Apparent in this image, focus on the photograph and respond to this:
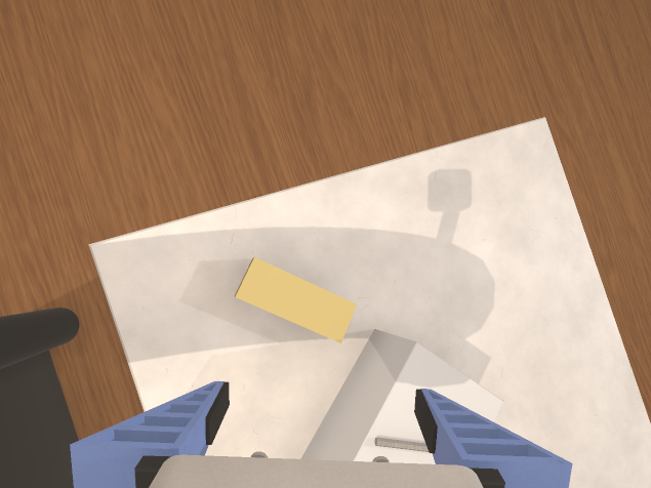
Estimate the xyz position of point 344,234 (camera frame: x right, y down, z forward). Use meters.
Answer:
(0.019, -0.010, 0.372)

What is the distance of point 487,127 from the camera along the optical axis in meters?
1.299

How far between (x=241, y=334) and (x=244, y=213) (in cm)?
11.1

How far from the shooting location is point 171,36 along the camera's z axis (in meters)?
1.038

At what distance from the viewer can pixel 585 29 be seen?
58.12 inches

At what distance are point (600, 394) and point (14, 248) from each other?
46.09 inches

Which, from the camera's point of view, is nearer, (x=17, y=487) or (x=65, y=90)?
(x=17, y=487)

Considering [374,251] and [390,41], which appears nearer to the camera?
[374,251]

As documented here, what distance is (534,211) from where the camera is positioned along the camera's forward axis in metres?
0.439

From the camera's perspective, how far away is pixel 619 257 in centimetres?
140.5

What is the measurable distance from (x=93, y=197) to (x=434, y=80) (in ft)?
3.600

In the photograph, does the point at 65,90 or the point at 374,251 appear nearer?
the point at 374,251

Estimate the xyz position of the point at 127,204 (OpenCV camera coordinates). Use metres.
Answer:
(-0.515, -0.102, 0.965)

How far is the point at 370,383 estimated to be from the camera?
1.023 ft

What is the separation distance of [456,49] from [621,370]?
119.0cm

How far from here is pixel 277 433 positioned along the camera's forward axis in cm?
33.6

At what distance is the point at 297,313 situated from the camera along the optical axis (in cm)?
32.6
